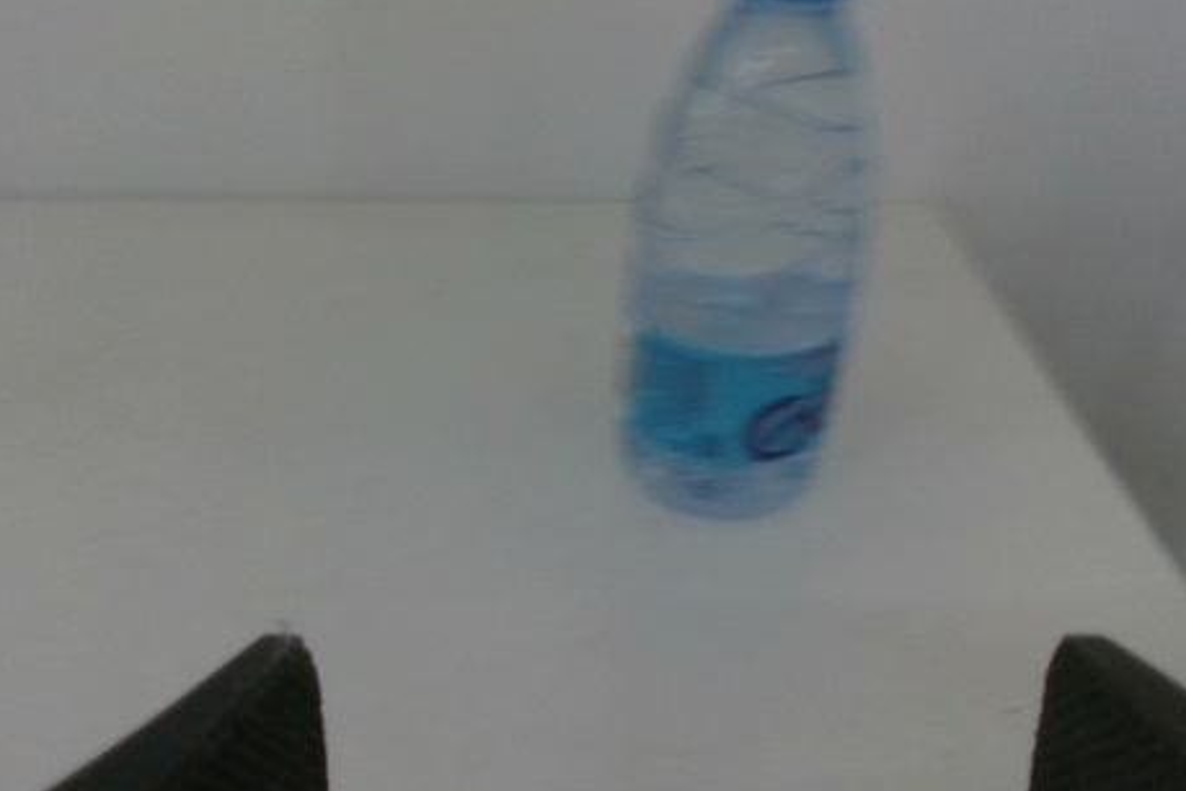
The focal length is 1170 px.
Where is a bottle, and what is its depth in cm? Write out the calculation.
Pixel: (750, 257)
Edges: (635, 220), (861, 240)
Apparent size = √((861 - 635)² + (240 - 220)²) = 227 px
Actual size ≈ 6.1 cm
Depth = focal length × actual size / apparent size = 1170 × 6.1 / 227 = 31.4 cm
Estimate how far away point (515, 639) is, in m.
0.312
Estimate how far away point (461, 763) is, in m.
0.277
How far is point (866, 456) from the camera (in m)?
0.390
